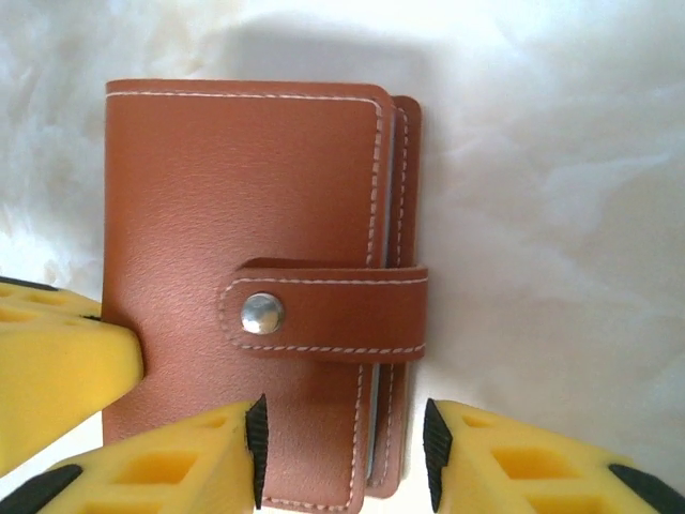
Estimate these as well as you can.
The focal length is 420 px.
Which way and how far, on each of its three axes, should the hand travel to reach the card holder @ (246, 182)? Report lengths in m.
Left 0.023 meters / up 0.046 meters / forward 0.028 meters
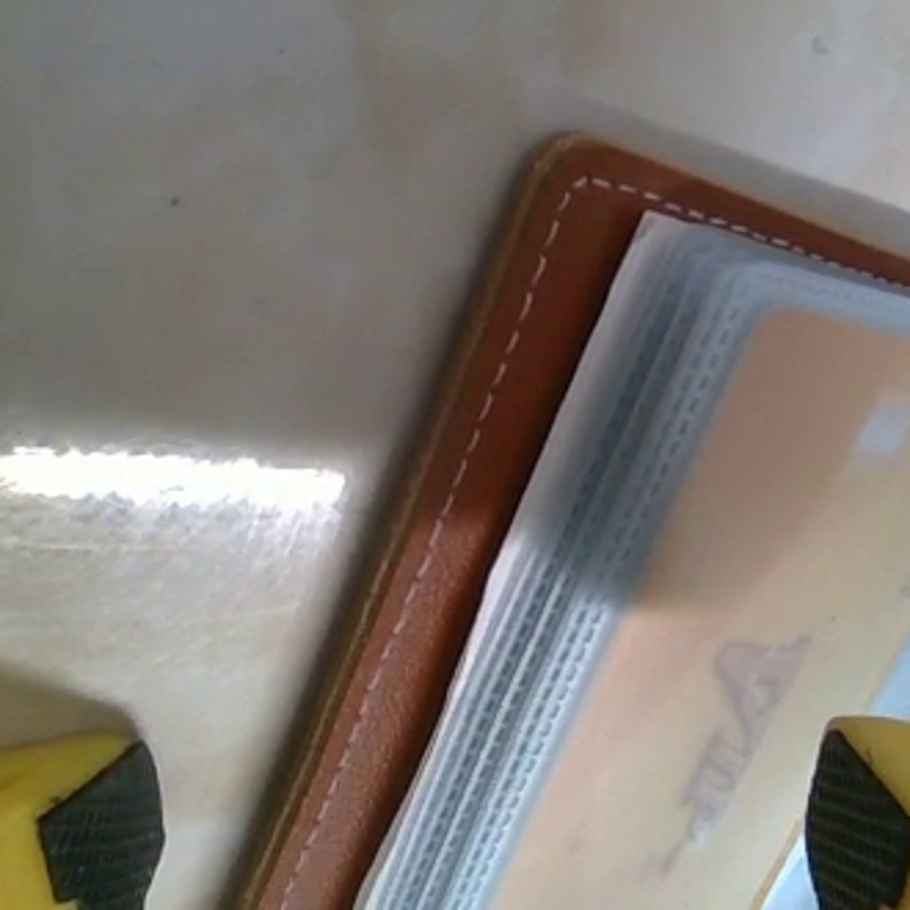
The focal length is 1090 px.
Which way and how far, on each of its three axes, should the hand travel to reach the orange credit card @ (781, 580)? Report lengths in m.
Right 0.032 meters / up 0.003 meters / forward 0.022 meters
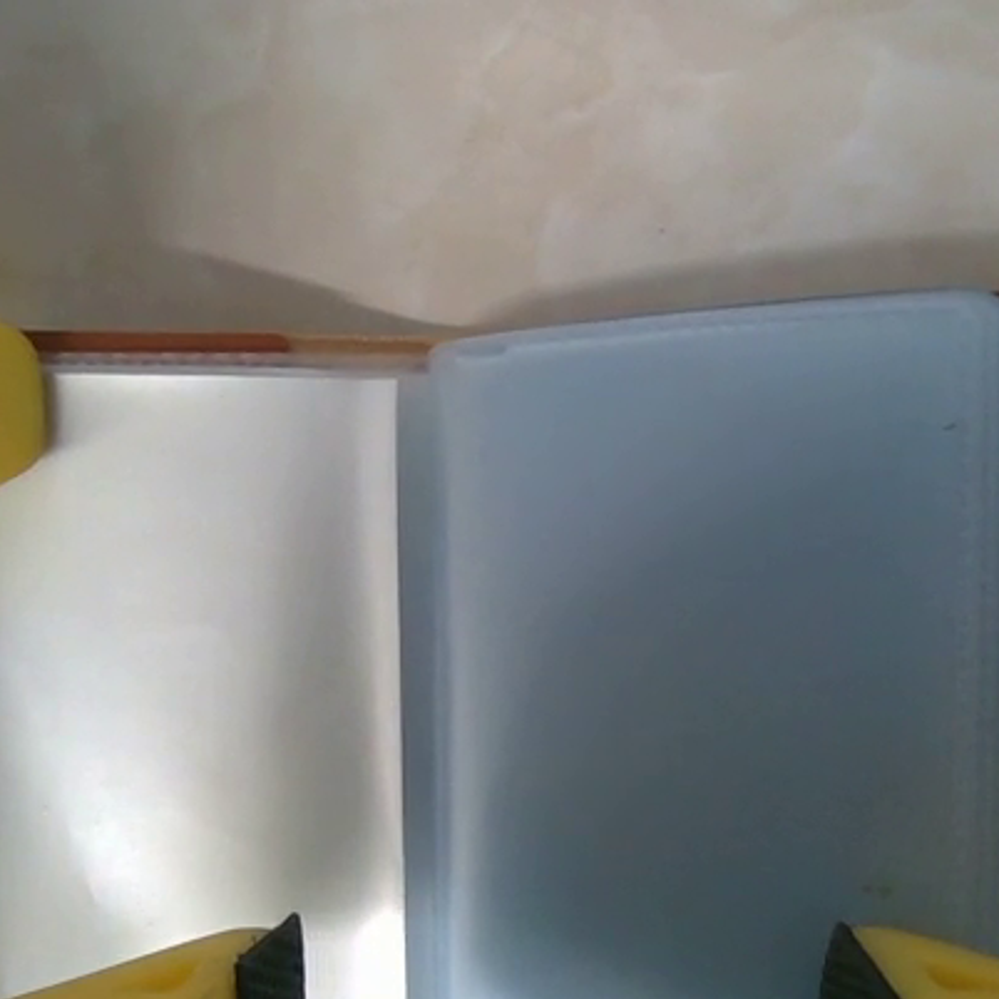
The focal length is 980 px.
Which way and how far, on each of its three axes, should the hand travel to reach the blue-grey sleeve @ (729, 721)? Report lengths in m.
Right 0.016 meters / up 0.022 meters / forward 0.011 meters
